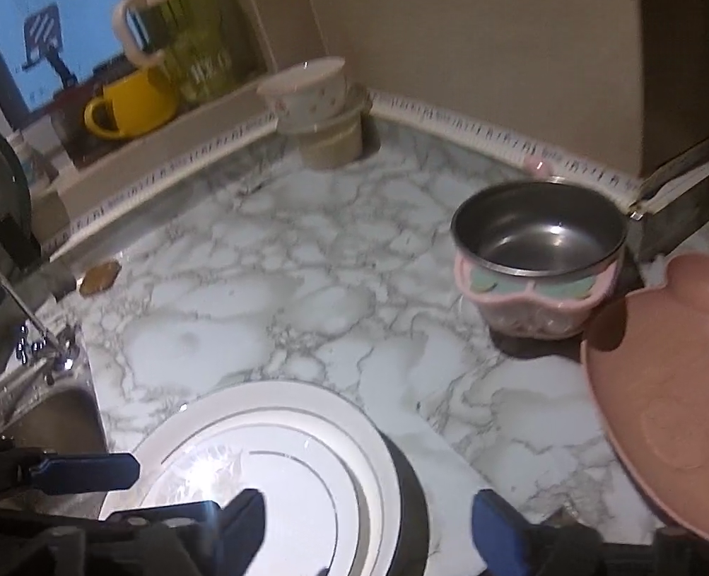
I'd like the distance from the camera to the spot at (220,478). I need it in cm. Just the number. 32
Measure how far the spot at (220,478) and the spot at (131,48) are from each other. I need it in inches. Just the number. 20
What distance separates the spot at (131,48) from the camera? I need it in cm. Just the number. 55
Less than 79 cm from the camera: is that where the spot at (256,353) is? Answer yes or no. yes
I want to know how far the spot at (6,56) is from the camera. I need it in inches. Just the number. 22
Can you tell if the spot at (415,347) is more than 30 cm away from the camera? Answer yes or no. yes
